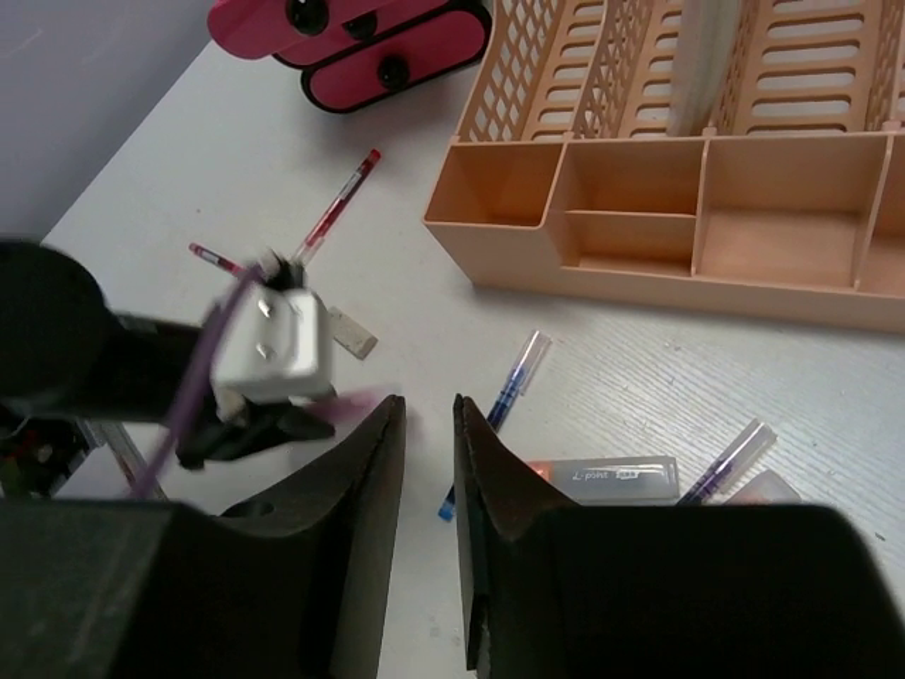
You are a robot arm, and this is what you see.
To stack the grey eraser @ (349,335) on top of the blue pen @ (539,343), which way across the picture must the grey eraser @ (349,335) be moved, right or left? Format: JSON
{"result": "right"}
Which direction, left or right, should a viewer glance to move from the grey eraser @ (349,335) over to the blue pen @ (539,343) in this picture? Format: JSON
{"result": "right"}
